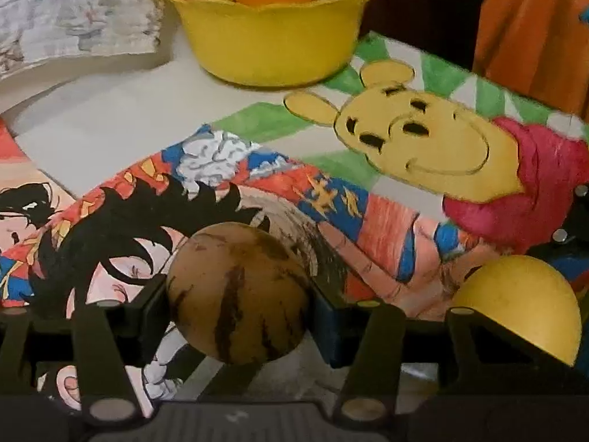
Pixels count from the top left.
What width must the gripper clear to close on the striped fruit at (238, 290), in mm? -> Approx. 48 millimetres.
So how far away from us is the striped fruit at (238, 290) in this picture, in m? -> Approx. 0.131 metres.
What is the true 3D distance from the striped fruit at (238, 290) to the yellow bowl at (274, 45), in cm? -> Approx. 27.1 centimetres.
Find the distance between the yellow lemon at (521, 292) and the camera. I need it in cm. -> Approx. 12.3 centimetres.
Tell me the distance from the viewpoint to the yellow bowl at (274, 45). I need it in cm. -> Approx. 35.4 centimetres.
